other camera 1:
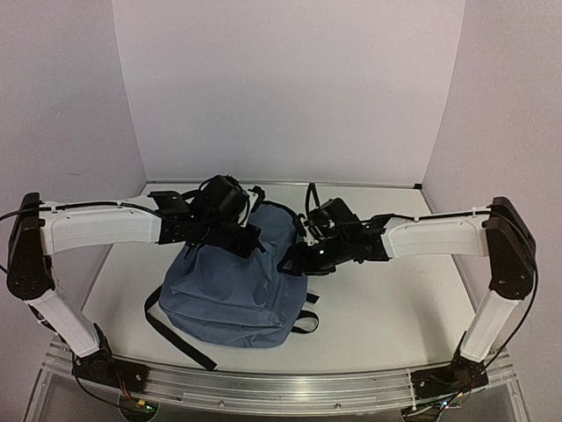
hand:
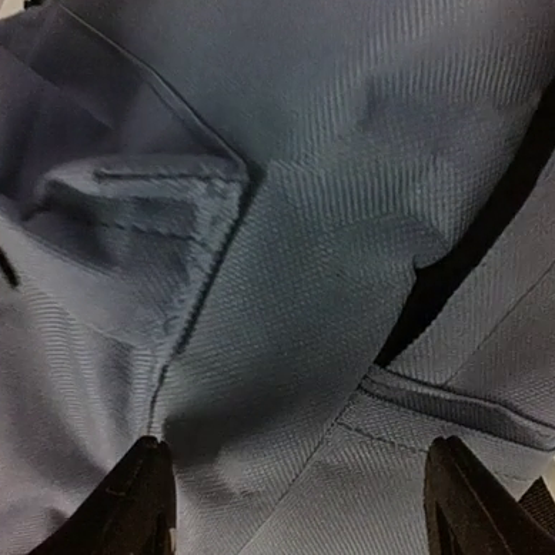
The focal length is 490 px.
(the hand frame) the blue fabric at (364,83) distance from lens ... 7.8 cm
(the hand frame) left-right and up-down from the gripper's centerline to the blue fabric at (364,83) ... right 0.6 cm; up 7.2 cm
